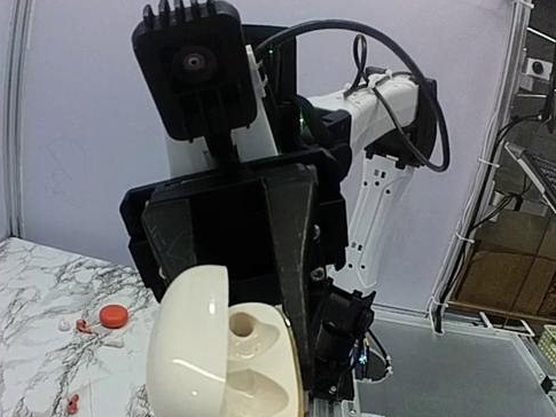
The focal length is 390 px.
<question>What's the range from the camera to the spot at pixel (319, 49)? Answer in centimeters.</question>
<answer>67.0 centimetres</answer>
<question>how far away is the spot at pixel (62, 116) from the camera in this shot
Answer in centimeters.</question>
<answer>74.4 centimetres</answer>
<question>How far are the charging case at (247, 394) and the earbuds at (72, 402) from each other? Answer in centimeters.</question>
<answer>44.8 centimetres</answer>
